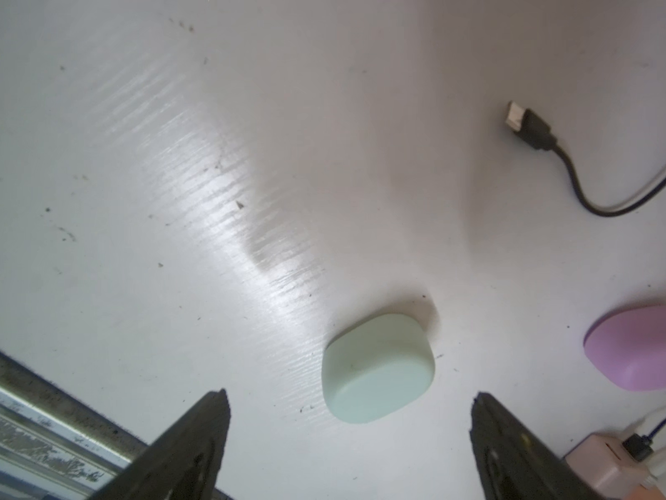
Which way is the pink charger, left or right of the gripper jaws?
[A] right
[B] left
[A] right

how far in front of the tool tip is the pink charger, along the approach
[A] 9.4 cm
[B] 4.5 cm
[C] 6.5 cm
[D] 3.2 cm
[B] 4.5 cm

